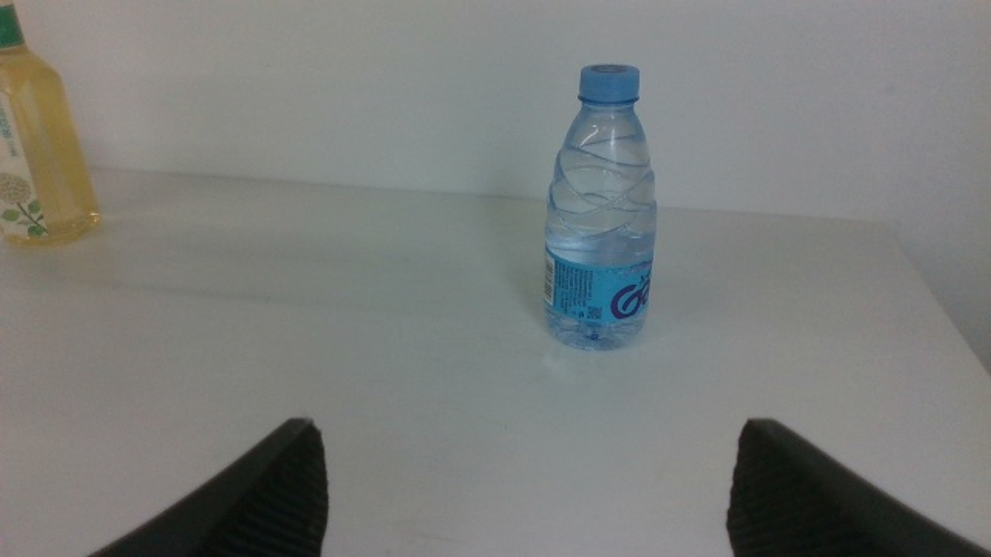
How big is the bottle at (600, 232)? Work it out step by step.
True size ≈ 16.5 cm
Edges: (600, 65), (600, 348)
Size in pixels = 348 − 65 = 283 px
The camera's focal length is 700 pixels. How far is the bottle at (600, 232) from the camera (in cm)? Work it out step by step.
Depth = focal length × true size ÷ size in pixels = 700 × 16.5 ÷ 283 = 40.8 cm
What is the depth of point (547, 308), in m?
0.44
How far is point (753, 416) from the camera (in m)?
0.38
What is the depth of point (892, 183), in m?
0.58
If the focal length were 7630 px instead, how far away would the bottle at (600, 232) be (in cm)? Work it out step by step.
Depth = focal length × true size ÷ size in pixels = 7630 × 16.5 ÷ 283 = 444.9 cm
